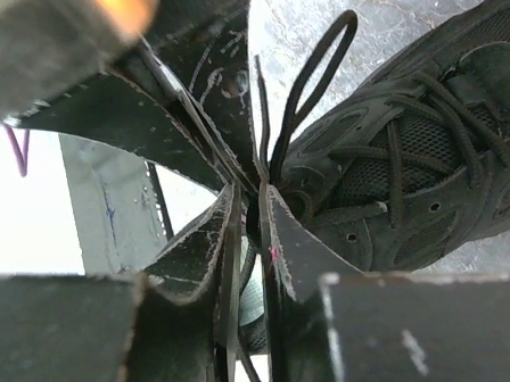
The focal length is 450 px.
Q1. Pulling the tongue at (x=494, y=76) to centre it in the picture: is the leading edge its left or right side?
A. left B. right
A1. A.

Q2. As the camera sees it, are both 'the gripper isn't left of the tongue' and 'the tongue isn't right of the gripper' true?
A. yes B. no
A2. B.

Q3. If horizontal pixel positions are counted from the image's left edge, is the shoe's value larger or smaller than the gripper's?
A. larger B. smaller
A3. A.

